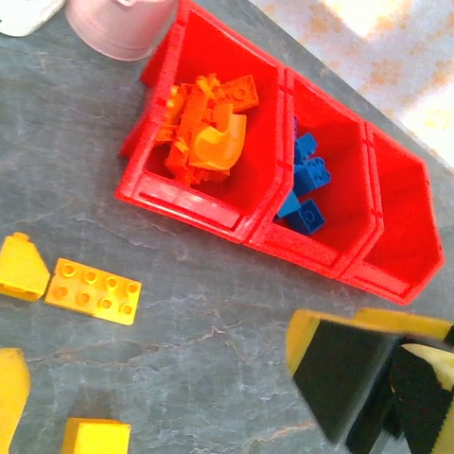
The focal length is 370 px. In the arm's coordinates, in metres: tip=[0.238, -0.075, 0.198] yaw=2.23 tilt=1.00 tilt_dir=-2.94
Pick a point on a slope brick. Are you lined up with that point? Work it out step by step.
Slope brick: at (18, 268)
Going straight down, the gripper lands at: (44, 378)
Error right in the image ≈ -0.031 m
Error up in the image ≈ 0.061 m
Image right, in the arm's axes = (cos(yaw), sin(yaw)) = (cos(2.23), sin(2.23)) = (-0.612, 0.790)
Image up, in the arm's axes = (-sin(yaw), cos(yaw)) = (-0.790, -0.612)
Move = error right × image right + error up × image up = -0.031 × (-0.612, 0.790) + 0.061 × (-0.790, -0.612) = (-0.029, -0.062) m
Target = tip + move = (0.238, -0.075) + (-0.029, -0.062) = (0.209, -0.137) m
Length of the move = √((-0.029)² + (-0.062)²) = 0.068 m
Lined up (within 0.02 m)? 0.068 ≥ 0.02, so no
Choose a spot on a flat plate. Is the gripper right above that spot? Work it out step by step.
Flat plate: at (92, 290)
Going straight down, the gripper lands at: (44, 378)
Error right in the image ≈ 0.022 m
Error up in the image ≈ 0.059 m
Image right, in the arm's axes = (cos(yaw), sin(yaw)) = (cos(2.23), sin(2.23)) = (-0.612, 0.790)
Image up, in the arm's axes = (-sin(yaw), cos(yaw)) = (-0.790, -0.612)
Move = error right × image right + error up × image up = 0.022 × (-0.612, 0.790) + 0.059 × (-0.790, -0.612) = (-0.060, -0.019) m
Target = tip + move = (0.238, -0.075) + (-0.060, -0.019) = (0.178, -0.094) m
Length of the move = √((-0.060)² + (-0.019)²) = 0.063 m
Lined up (within 0.02 m)? 0.063 ≥ 0.02, so no
